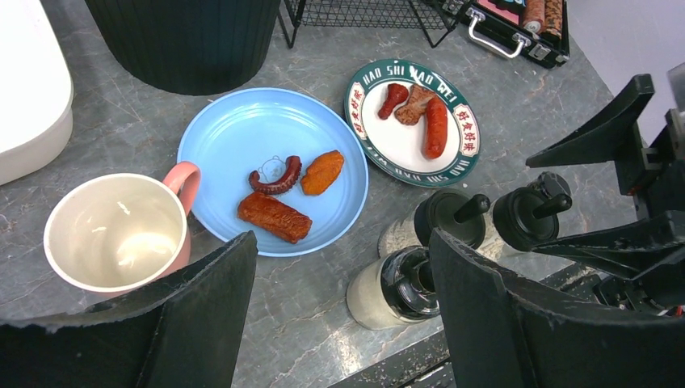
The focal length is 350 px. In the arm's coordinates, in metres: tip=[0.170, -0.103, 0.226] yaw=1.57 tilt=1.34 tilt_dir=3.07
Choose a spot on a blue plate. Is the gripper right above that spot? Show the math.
Blue plate: at (235, 145)
Spot straight below the gripper: (278, 308)
Gap right in the image: about -0.061 m
Gap up in the image: about 0.168 m
Image right, in the arm's axes = (cos(yaw), sin(yaw)) = (cos(1.57), sin(1.57)) = (0.001, 1.000)
Image up, in the arm's axes = (-sin(yaw), cos(yaw)) = (-1.000, 0.001)
Move = gap right * image right + gap up * image up = -0.061 * (0.001, 1.000) + 0.168 * (-1.000, 0.001) = (-0.168, -0.061) m
Goal = tip + move = (0.170, -0.103) + (-0.168, -0.061) = (0.002, -0.164) m
Distance to move = sqrt((-0.168)^2 + (-0.061)^2) = 0.179 m
Lined up (within 0.02 m)? 0.179 >= 0.02, so no
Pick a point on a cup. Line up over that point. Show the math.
Cup: at (113, 234)
Spot straight below the gripper: (278, 308)
Gap right in the image: about -0.142 m
Gap up in the image: about 0.046 m
Image right, in the arm's axes = (cos(yaw), sin(yaw)) = (cos(1.57), sin(1.57)) = (0.001, 1.000)
Image up, in the arm's axes = (-sin(yaw), cos(yaw)) = (-1.000, 0.001)
Move = gap right * image right + gap up * image up = -0.142 * (0.001, 1.000) + 0.046 * (-1.000, 0.001) = (-0.046, -0.142) m
Goal = tip + move = (0.170, -0.103) + (-0.046, -0.142) = (0.124, -0.245) m
Distance to move = sqrt((-0.046)^2 + (-0.142)^2) = 0.149 m
Lined up already (within 0.02 m)? 0.149 >= 0.02, so no
